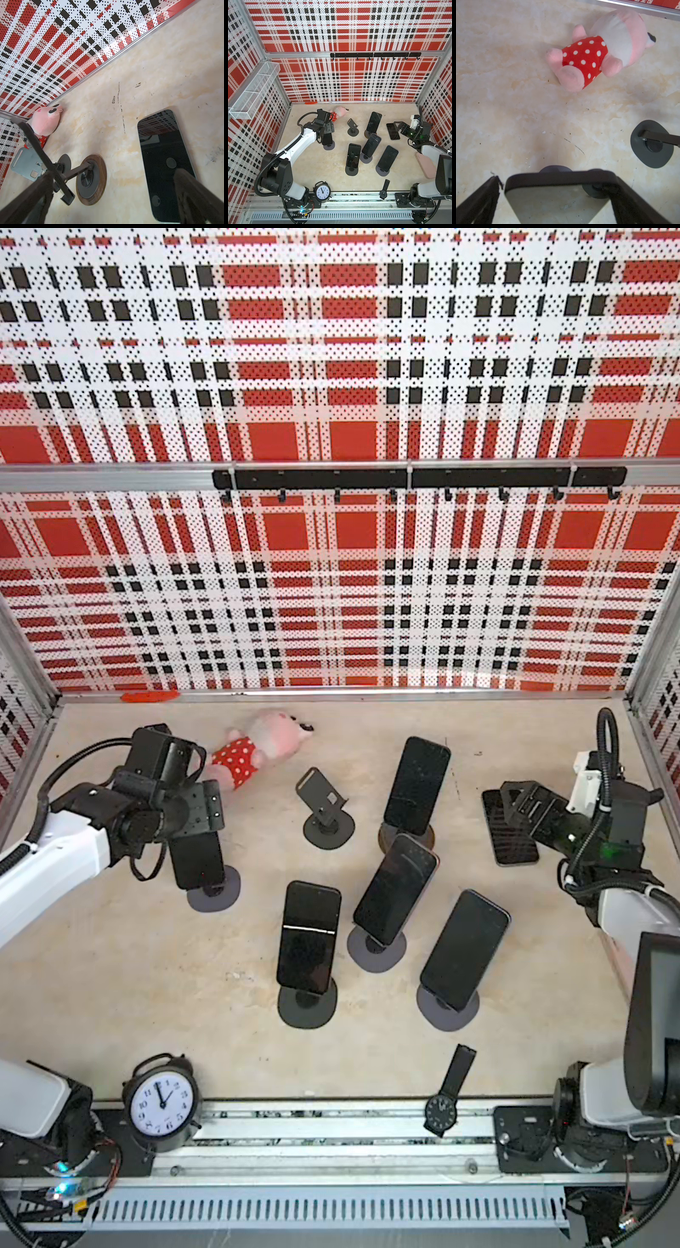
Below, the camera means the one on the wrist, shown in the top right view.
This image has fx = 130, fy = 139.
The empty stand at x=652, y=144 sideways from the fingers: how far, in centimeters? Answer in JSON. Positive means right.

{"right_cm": 19.2}

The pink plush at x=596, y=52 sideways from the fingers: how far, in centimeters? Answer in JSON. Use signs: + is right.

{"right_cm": 7.3}

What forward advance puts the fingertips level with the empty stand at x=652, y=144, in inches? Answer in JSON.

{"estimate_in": 5.1}

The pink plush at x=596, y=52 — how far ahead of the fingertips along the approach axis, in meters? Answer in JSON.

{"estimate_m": 0.171}

